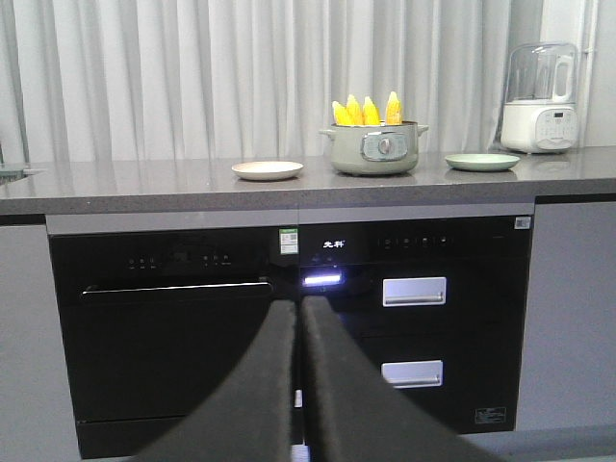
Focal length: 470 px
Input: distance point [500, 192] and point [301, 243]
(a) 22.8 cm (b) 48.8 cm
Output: b
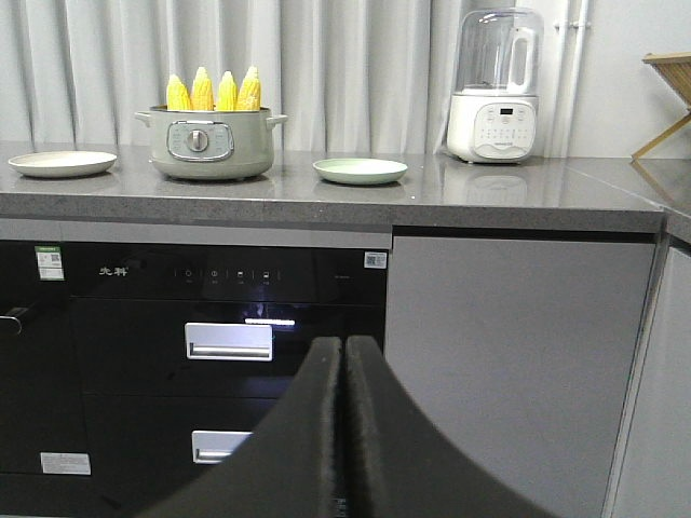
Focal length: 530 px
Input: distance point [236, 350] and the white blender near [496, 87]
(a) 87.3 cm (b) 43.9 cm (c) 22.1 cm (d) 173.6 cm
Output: a
